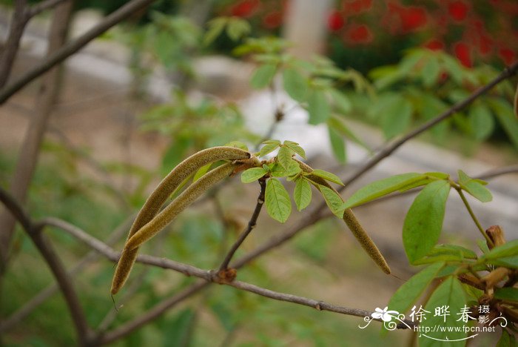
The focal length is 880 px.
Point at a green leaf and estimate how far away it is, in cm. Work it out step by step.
Pixel: (425, 220)
Edges: (410, 262), (440, 180)
Apparent size = √((440 - 410)² + (262 - 180)²) = 87 px
Real size ≈ 6.1 cm
Depth = focal length × real size / apparent size = 880 × 6.1 / 87 = 61.7 cm
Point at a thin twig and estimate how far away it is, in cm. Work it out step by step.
Pixel: (248, 227)
Edges: (223, 270), (266, 182)
Apparent size = √((266 - 223)² + (270 - 182)²) = 98 px
Real size ≈ 7.5 cm
Depth = focal length × real size / apparent size = 880 × 7.5 / 98 = 67.3 cm
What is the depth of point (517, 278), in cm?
62.7
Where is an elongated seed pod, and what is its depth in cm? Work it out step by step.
Pixel: (168, 190)
Edges: (112, 293), (221, 146)
Apparent size = √((221 - 112)² + (293 - 146)²) = 183 px
Real size ≈ 12.8 cm
Depth = focal length × real size / apparent size = 880 × 12.8 / 183 = 61.6 cm
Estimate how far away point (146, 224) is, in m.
0.61
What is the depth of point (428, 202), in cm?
62.3
